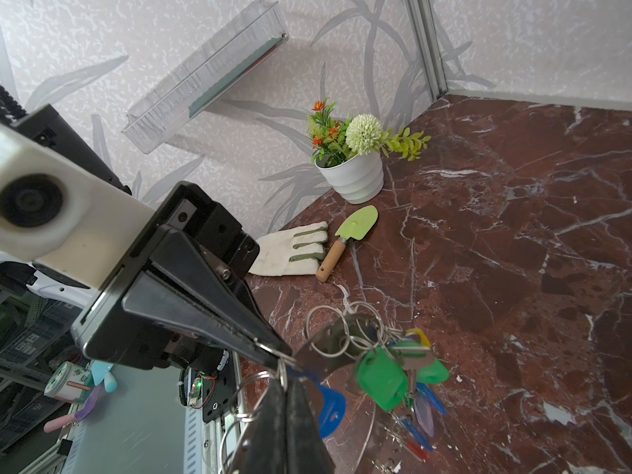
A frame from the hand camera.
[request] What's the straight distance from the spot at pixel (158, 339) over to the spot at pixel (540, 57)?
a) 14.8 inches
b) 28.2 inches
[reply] b) 28.2 inches
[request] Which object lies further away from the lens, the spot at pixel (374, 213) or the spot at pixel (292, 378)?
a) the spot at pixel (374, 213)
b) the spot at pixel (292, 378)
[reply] a) the spot at pixel (374, 213)
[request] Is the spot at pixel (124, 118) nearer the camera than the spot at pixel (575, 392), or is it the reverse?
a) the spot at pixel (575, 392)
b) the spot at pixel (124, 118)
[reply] a) the spot at pixel (575, 392)
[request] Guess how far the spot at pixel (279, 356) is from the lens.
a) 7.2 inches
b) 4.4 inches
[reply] b) 4.4 inches
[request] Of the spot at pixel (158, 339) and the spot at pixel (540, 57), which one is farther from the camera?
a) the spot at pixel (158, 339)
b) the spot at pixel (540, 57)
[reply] b) the spot at pixel (540, 57)
